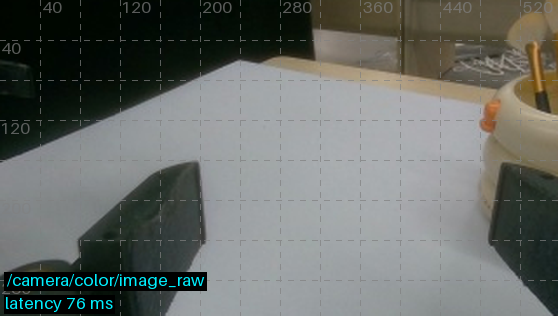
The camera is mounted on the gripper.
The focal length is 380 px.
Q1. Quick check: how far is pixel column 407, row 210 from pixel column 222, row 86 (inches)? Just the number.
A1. 15.7

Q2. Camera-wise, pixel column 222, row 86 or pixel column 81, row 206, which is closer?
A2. pixel column 81, row 206

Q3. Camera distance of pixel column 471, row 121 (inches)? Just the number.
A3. 15.9

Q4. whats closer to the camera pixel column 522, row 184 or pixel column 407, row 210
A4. pixel column 522, row 184

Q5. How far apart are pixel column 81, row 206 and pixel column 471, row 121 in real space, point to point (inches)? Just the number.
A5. 16.4

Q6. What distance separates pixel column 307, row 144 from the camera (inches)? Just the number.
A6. 16.6

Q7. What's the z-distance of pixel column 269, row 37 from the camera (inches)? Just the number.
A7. 63.5

